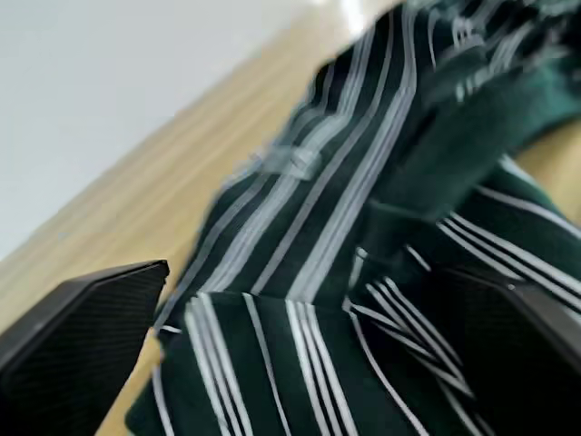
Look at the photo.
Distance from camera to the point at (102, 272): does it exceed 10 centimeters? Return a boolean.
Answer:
false
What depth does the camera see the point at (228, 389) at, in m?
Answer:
~0.11 meters
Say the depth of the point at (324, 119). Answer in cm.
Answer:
~22 centimeters
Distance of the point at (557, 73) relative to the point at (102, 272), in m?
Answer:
~0.21 meters
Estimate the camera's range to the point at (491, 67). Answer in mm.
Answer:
~156 millimeters
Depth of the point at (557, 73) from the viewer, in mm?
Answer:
~136 millimeters
